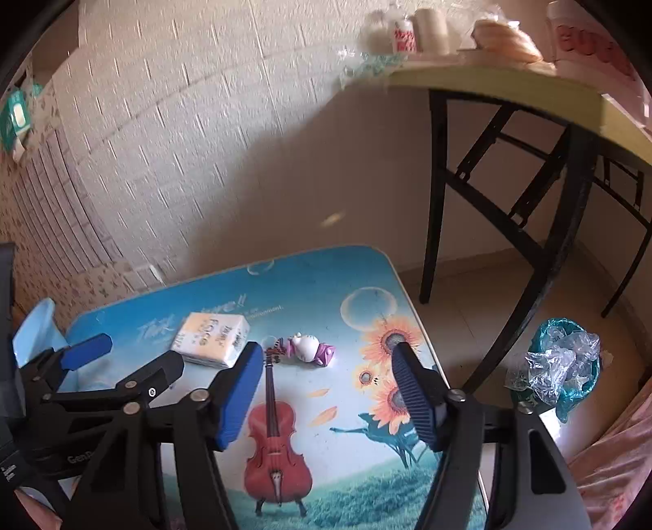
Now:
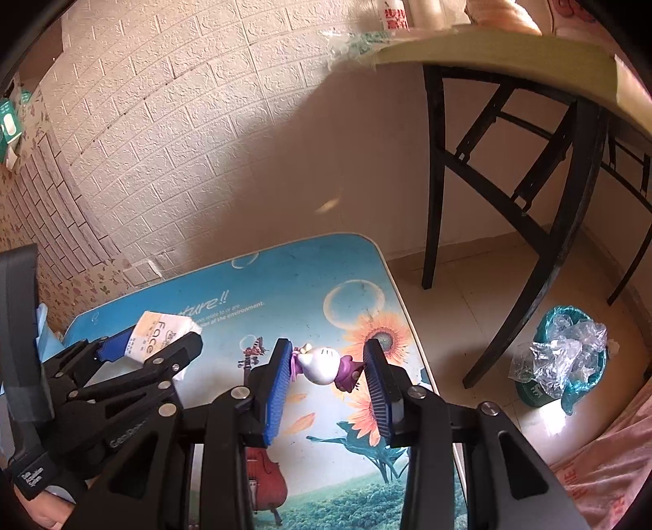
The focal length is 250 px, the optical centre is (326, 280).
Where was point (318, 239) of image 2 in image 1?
[332, 249]
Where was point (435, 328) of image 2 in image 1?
[432, 341]
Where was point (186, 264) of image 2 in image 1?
[188, 272]
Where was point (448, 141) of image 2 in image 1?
[449, 161]
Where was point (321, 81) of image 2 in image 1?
[330, 98]
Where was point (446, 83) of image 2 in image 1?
[450, 104]
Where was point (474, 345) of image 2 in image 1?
[470, 358]
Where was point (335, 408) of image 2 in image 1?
[356, 401]
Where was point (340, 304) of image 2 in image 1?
[356, 309]
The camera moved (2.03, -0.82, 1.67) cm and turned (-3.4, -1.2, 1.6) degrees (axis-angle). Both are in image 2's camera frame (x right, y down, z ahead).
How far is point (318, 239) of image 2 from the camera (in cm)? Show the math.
Same point in image 1: (332, 249)
Lens distortion: small
With the camera's turn undone = (332, 249) rotated by (3.4, 1.2, -1.6) degrees = (336, 234)
Disparity in x = 336 - 318 = 18 px
Pixels from centre = 336 - 326 = 10 px
Depth = (focal length * move right - pixels from centre * move ahead) / disparity = (250 * 2.03 - 10 * 1.67) / 18 = (507.5 - 16.7) / 18 = 490.8 / 18 = 27.3 cm
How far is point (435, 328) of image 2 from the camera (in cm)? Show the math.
Same point in image 1: (432, 341)
Lens distortion: too large to triangulate
Depth by eye ~ 76.2 cm
